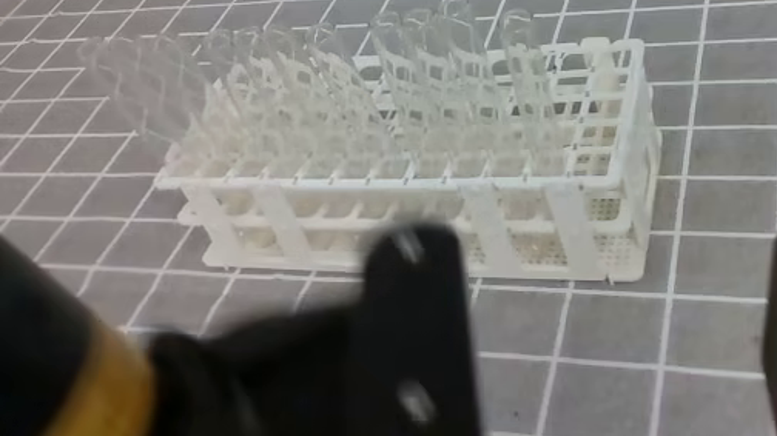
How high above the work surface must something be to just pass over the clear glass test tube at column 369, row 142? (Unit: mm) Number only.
65
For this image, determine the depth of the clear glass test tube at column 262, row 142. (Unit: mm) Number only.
494
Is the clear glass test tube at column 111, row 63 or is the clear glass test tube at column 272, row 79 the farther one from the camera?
clear glass test tube at column 111, row 63
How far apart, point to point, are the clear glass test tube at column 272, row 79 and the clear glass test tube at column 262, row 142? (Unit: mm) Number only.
63
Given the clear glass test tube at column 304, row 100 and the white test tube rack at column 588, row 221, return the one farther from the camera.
clear glass test tube
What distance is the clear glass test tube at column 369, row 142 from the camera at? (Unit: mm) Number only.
476
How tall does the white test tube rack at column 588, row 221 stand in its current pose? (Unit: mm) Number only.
69
